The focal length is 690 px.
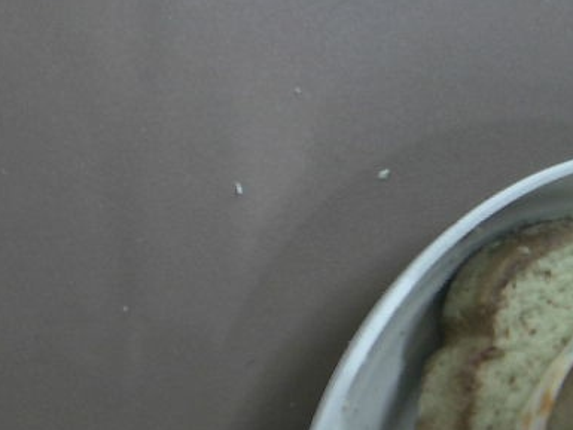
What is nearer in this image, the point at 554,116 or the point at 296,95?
the point at 296,95

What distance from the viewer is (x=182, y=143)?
0.16m

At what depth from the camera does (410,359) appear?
177 mm

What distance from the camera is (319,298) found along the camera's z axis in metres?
0.18

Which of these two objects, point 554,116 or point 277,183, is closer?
point 277,183

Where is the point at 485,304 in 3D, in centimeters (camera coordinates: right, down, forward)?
(4.7, 2.1, 16.6)

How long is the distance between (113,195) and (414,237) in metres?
0.08

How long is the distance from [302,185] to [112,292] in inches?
2.10

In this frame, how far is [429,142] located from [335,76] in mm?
32

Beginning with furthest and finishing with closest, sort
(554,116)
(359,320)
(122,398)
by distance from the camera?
(554,116)
(359,320)
(122,398)

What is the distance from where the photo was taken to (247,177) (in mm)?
169

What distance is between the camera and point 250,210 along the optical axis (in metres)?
0.17

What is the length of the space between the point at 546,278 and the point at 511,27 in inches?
2.96

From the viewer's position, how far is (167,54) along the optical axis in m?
0.16

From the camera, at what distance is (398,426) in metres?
0.18

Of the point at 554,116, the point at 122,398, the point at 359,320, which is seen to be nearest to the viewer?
the point at 122,398

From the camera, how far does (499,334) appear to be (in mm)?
163

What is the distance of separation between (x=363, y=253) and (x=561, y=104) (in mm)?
77

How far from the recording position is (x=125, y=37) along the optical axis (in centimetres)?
15.9

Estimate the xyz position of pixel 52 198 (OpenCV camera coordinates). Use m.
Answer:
(-0.052, -0.004, 0.153)

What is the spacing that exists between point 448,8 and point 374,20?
24 millimetres

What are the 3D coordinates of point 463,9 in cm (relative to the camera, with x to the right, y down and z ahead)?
(4.9, -5.7, 19.2)
